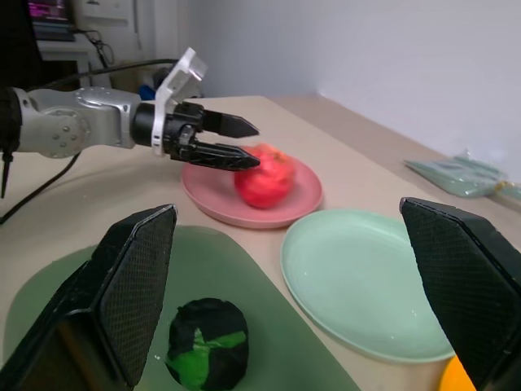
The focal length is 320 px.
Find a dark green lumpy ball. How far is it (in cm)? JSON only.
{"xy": [207, 358], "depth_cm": 19.9}
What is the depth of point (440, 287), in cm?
8.0
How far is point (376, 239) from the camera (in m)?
0.39
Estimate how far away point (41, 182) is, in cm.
39.3
